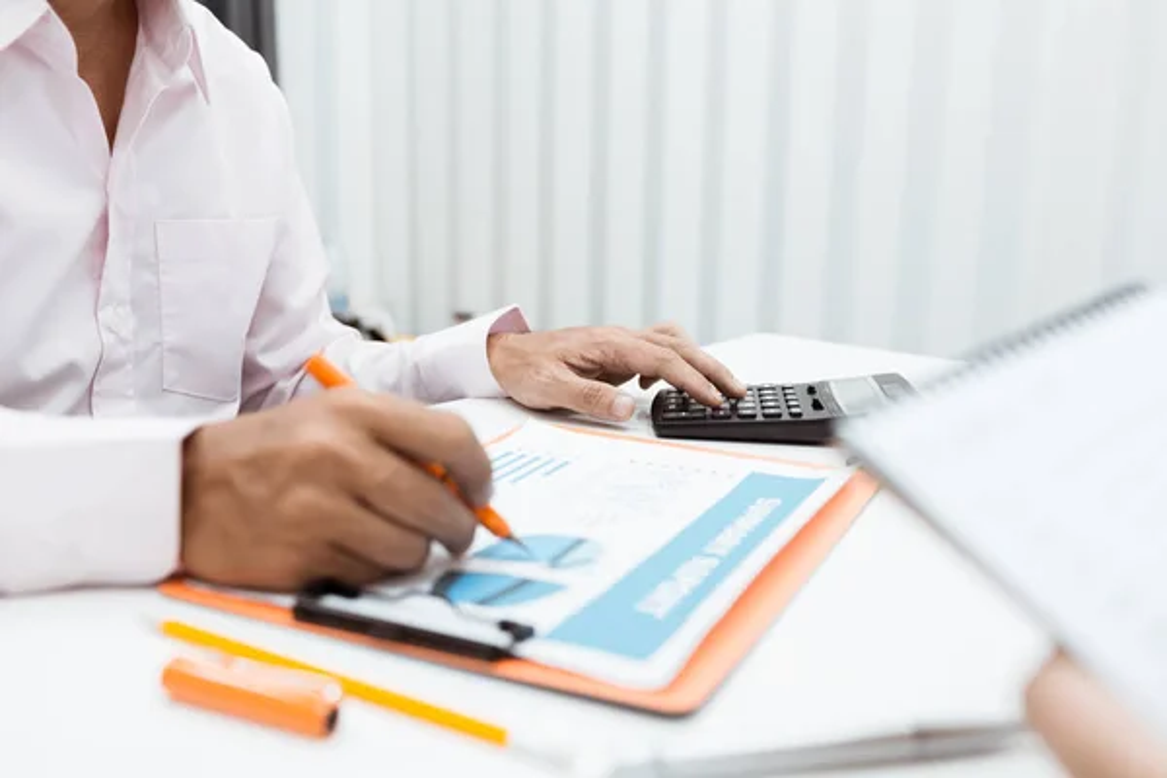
> From this vantage point, how far off is the printed document at pixel (613, 551)? In metres, please. Format: JSON
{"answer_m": 0.634}
> How far is the clipboard at pixel (592, 689) from me, looking through this camera? In metres, please. Format: JSON
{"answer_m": 0.544}
> Can you measure the black calculator at pixel (777, 411) to the clipboard at pixel (592, 689)? In metres, please. Format: JSON
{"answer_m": 0.325}
> how far away is the printed document at pixel (613, 551) from the black clip at pixel (403, 631)
In metres, please. Format: JSON
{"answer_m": 0.099}
